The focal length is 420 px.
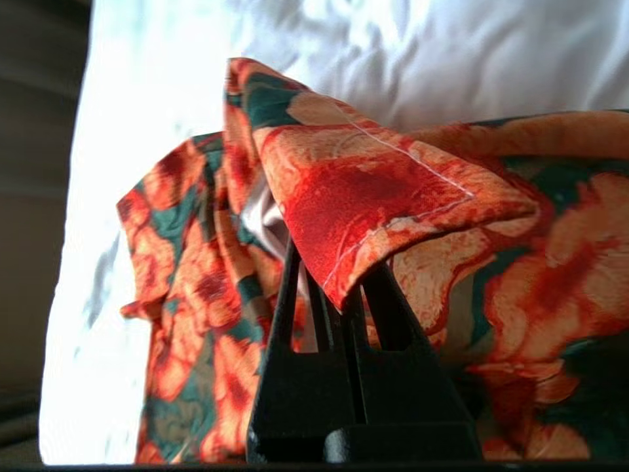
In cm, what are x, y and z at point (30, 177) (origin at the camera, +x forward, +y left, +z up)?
(114.4, 80.1, 16.4)

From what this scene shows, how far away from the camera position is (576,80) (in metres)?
0.250

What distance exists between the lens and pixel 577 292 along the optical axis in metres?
0.230

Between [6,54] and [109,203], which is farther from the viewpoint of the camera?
[6,54]

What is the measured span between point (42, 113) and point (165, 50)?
828 millimetres

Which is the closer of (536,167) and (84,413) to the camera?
(536,167)

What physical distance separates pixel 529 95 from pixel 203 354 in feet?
1.155

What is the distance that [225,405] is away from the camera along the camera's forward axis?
1.251 ft

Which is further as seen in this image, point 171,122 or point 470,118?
point 171,122

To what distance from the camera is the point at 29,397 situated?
131.0 centimetres

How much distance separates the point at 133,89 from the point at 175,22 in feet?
0.345

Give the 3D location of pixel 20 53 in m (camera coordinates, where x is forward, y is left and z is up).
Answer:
(1.032, 0.749, 0.465)

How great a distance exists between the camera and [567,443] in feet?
0.768

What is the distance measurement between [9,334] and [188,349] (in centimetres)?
114.3

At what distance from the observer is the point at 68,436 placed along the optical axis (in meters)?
0.584

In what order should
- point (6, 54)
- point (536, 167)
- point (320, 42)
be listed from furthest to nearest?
point (6, 54) → point (320, 42) → point (536, 167)

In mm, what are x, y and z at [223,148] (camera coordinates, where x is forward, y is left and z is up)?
(411, 91, 86)

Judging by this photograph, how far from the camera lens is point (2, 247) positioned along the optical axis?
3.765 feet

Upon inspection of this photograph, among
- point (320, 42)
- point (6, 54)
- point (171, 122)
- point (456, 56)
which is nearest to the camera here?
point (456, 56)

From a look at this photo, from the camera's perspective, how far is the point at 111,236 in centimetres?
55.5

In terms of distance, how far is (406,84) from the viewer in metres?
0.317

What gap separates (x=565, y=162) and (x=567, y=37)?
0.271 feet

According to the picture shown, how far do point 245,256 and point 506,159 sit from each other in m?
0.232
